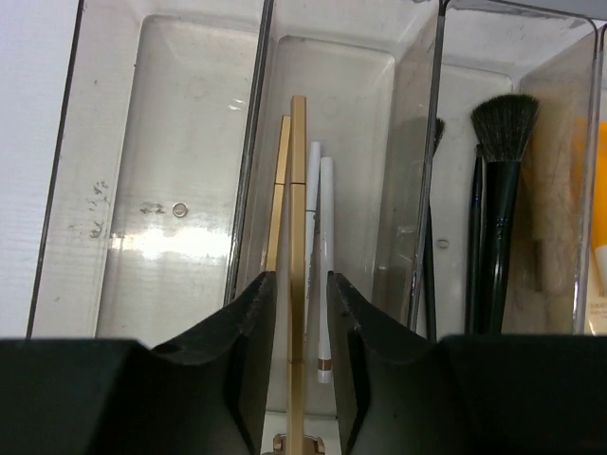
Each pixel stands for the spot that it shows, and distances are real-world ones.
How far do you reckon the spot at pixel <86, 420> is from the spot at pixel <160, 247>? Roughly is fine. Say it as you would aloud. One hundred ninety-three millimetres
How far does the spot at pixel <86, 420> lie from the point of view of this shot? Roughly is fine. Say it as you would aloud. Thirty millimetres
What's the range from the camera to the spot at pixel <196, 245>? Roughly is fine. Say it as you would aloud. Two hundred fifteen millimetres
Depth of the spot at pixel <376, 260> from the viewer? Roughly is fine. Say it as you would aloud. Two hundred twenty-three millimetres
